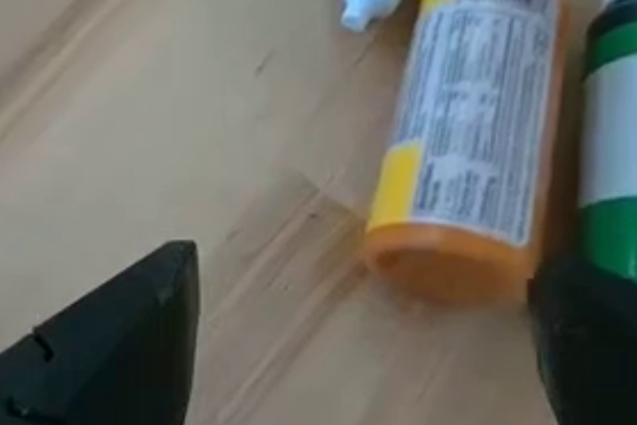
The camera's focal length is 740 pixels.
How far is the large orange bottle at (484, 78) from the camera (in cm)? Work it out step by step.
Real span ≈ 3.4 cm
Endpoints: (407, 61), (560, 95)
Span in the image = √((560 - 407)² + (95 - 61)²) = 157 px
Distance from the camera = focal length · real span / span in the image = 740 · 3.4 / 157 = 16.0 cm
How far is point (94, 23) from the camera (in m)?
0.162
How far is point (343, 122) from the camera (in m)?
0.173
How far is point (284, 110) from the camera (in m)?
0.169
